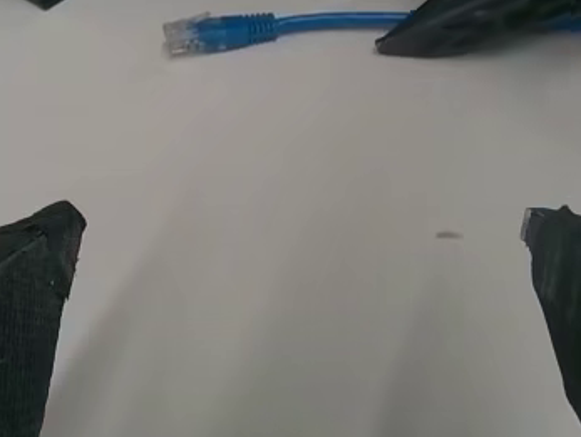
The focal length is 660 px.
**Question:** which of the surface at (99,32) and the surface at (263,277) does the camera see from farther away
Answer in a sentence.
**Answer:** The surface at (99,32) lies farther out.

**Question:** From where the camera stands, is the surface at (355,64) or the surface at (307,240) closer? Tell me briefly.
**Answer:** Going with the surface at (307,240).

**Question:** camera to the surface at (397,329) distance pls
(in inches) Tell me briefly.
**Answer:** Approximately 6.5 in.

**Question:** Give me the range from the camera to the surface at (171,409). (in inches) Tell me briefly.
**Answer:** Looks like 6.1 in.

